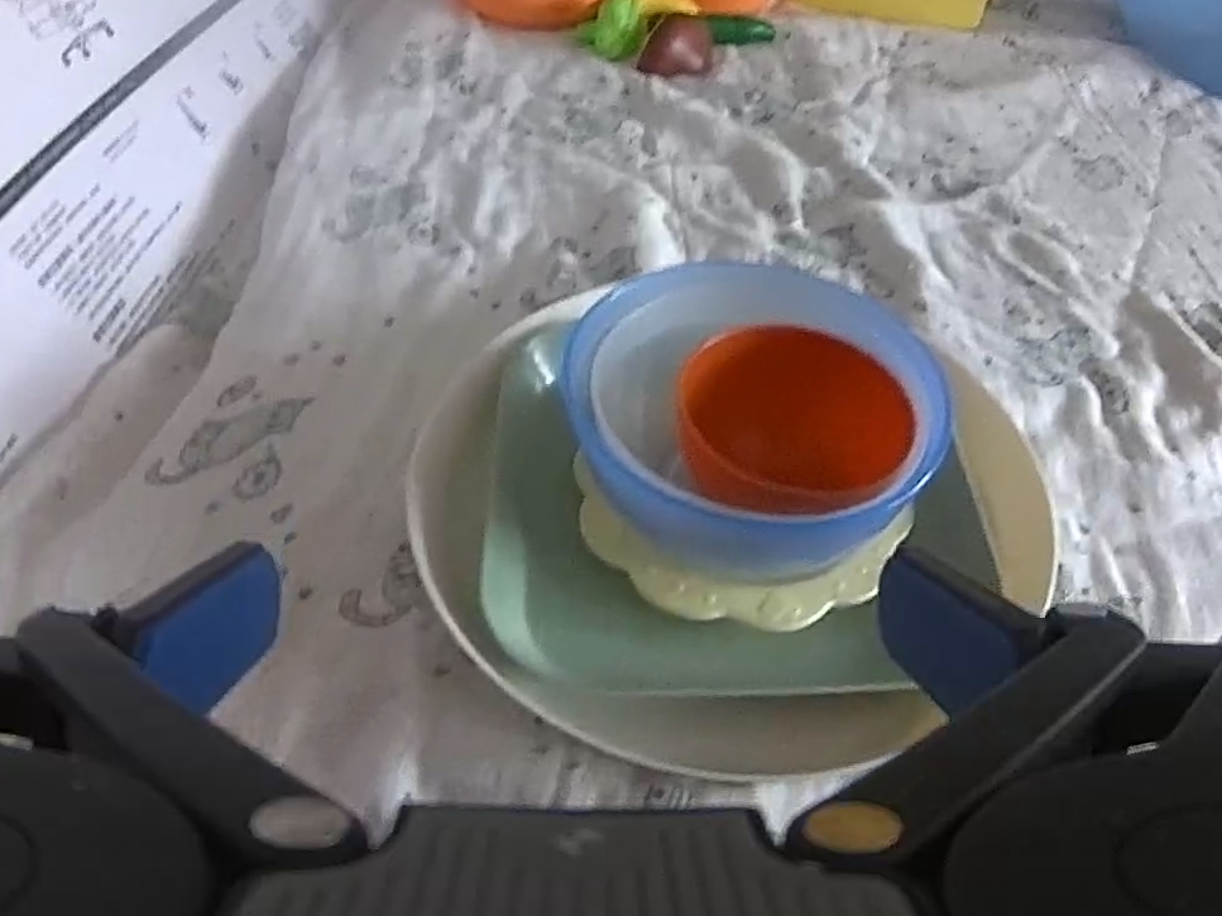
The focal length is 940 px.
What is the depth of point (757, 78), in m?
0.507
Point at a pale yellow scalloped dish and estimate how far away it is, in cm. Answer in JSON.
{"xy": [731, 603], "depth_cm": 23.3}
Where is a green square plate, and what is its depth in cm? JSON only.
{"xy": [565, 603], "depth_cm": 24.2}
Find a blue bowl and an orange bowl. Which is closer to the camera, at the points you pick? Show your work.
Blue bowl: pixel (691, 509), depth ≈ 21.1 cm
Orange bowl: pixel (799, 417), depth ≈ 26.3 cm
Comparison: 21.1 < 26.3
Closer to the camera: blue bowl
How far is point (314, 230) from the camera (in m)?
0.391
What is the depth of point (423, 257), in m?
0.376
